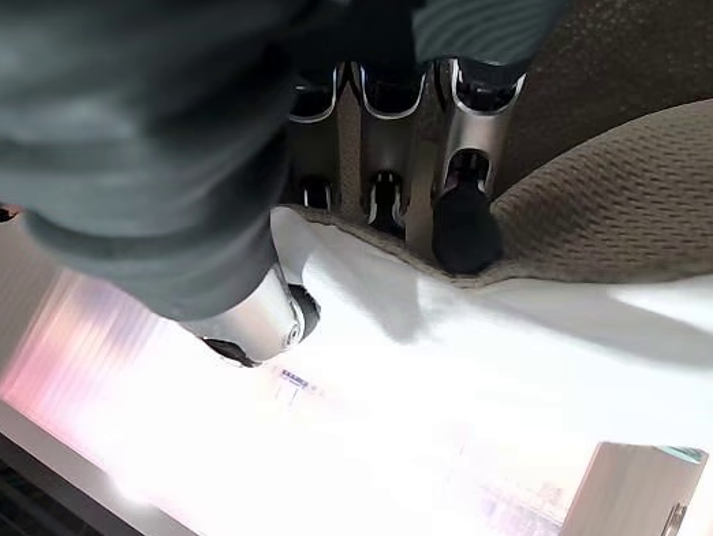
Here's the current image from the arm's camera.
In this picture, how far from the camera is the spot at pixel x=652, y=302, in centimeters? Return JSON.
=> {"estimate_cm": 11.2}
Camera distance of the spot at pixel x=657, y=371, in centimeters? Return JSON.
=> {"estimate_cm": 11.9}
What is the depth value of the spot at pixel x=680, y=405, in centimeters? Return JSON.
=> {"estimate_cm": 13.3}
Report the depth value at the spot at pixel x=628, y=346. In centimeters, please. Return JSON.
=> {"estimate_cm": 11.6}
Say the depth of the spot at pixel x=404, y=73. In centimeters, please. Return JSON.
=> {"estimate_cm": 10.1}
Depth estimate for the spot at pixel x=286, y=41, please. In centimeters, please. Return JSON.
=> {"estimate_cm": 7.0}
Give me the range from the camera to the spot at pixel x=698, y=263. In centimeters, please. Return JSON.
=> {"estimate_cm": 10.8}
